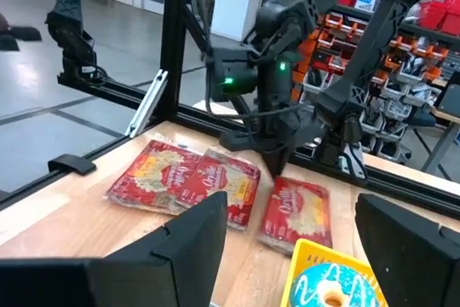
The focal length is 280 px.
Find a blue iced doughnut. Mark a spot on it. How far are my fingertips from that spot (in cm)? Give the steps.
Where the fingertips would meet: pixel (290, 201), depth ~ 10.9 cm
Blue iced doughnut: pixel (329, 286), depth ~ 25.9 cm
Ahead = object depth - fingertip depth = 25.9 - 10.9 = 15.0 cm
Right of the fingertips ~ 5.2 cm
Down from the fingertips ~ 10.6 cm
Total distance = sqrt(ahead**2 + right**2 + down**2) = sqrt(15.0**2 + 5.2**2 + 10.6**2) = 19.1 cm
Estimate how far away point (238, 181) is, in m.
0.44
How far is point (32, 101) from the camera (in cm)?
212.7
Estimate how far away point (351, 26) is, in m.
1.89
